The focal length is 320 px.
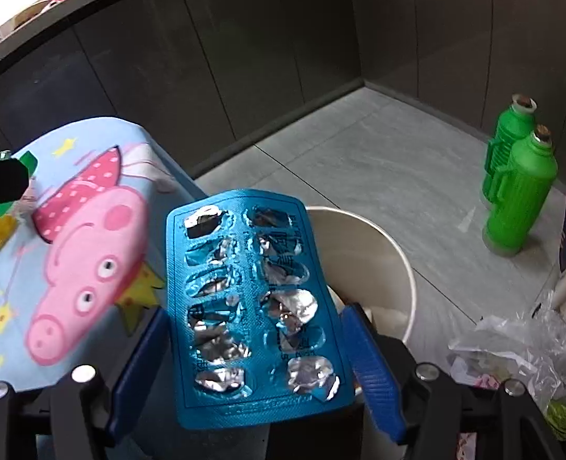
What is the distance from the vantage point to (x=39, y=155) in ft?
1.24

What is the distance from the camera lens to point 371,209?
92.8 centimetres

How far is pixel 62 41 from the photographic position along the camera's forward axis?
2.022 ft

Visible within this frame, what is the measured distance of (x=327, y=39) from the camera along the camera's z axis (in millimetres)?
1137

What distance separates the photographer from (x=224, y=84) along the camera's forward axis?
1.02m

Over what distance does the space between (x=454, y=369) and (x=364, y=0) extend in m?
1.30

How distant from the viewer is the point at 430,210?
88.0cm

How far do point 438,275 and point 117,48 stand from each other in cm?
108.2

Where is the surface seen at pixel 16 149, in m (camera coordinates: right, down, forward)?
(-0.793, -0.242, 0.693)

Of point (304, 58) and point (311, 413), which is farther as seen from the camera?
point (304, 58)

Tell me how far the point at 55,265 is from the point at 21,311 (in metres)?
0.05

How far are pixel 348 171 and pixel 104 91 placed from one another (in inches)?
32.36

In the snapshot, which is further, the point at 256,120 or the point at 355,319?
the point at 256,120

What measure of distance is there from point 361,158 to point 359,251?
81.8cm

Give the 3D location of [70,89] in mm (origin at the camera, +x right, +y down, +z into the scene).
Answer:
(-607, -409, 715)

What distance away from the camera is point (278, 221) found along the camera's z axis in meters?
0.14

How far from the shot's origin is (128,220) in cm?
22.6

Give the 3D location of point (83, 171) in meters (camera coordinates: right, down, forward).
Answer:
(-0.213, -0.063, 0.294)

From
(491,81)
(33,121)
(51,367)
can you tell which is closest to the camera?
(51,367)

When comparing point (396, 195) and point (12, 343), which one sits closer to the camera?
point (12, 343)

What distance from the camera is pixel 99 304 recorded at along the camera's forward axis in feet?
0.59

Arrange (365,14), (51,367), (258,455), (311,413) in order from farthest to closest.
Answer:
(365,14) → (258,455) → (51,367) → (311,413)

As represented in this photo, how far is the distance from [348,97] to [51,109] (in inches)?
47.13
